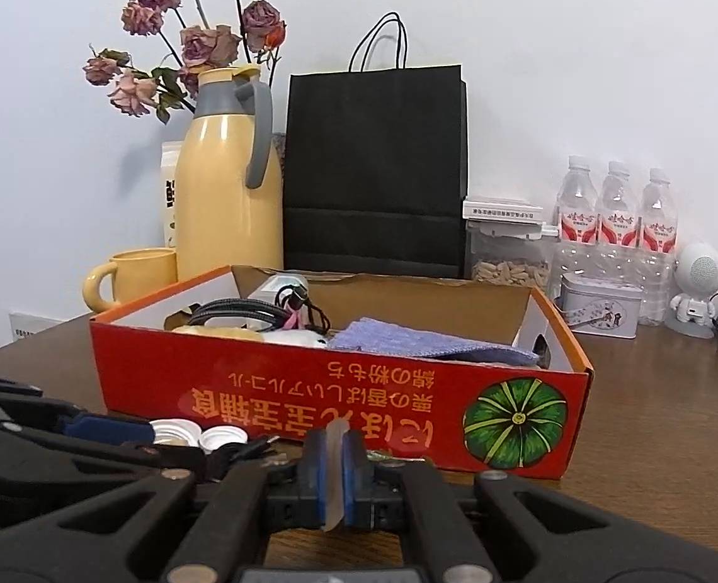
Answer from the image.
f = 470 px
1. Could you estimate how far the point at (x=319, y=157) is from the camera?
Roughly 0.636 m.
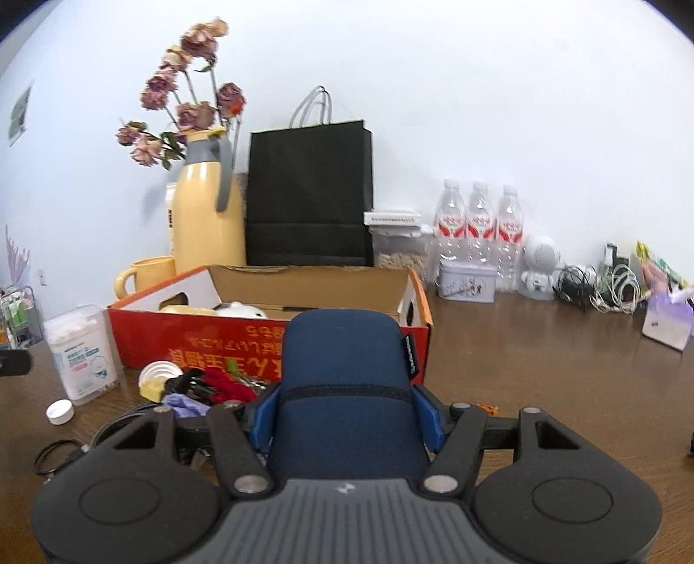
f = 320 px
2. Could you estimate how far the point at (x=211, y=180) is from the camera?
Roughly 0.485 m.
